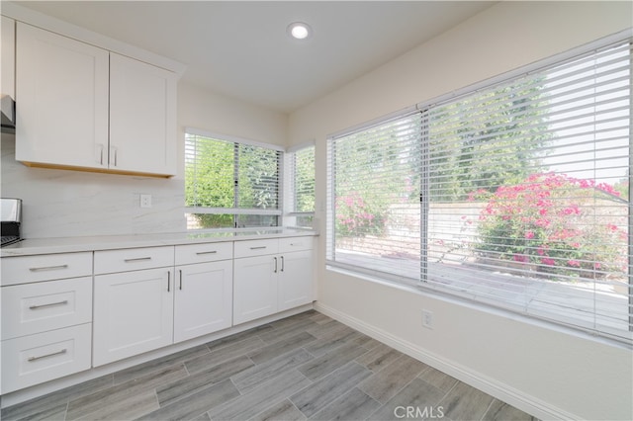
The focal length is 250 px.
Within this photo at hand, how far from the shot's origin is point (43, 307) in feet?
4.81

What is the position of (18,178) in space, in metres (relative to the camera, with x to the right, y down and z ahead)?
(-2.13, -0.23, 1.82)

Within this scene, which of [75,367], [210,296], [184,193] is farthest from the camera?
[184,193]

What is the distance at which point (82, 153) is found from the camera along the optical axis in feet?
5.95

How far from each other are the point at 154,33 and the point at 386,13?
1.64 meters

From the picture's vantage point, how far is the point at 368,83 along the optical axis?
236cm

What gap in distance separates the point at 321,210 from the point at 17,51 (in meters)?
2.52

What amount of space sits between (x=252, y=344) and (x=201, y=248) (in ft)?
2.95

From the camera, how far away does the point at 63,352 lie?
1.52 metres

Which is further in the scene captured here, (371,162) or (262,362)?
(371,162)

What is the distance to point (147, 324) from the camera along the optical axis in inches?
70.5

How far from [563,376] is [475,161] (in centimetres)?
125

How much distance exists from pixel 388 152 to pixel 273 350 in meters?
1.90

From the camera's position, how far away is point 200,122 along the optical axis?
2.67 meters

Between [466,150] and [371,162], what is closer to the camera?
[466,150]

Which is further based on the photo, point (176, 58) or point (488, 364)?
point (176, 58)

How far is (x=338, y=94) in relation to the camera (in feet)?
8.73

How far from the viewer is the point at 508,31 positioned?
154cm

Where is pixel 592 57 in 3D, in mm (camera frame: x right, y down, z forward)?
(1405, -776, 1294)

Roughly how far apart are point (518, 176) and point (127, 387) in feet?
8.87

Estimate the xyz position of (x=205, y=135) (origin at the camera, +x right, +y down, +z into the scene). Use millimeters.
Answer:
(-1184, -794, 2709)

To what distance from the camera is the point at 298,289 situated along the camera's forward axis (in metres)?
2.67

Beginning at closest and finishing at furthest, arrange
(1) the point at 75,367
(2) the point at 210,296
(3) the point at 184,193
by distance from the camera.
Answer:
(1) the point at 75,367 < (2) the point at 210,296 < (3) the point at 184,193
